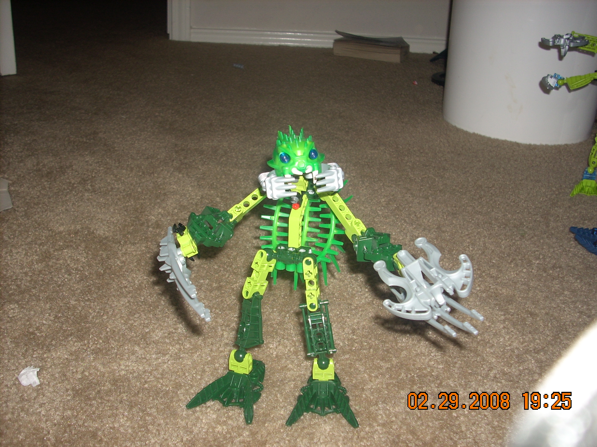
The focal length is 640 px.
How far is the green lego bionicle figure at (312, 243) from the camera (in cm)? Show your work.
Edges: (158, 257), (481, 320)
Actual size: about 23.0 cm
Size in pixels = sqrt((481 - 158)^2 + (320 - 257)^2) = 329 px
Depth = focal length * actual size / size in pixels = 640 * 23.0 / 329 = 44.7 cm
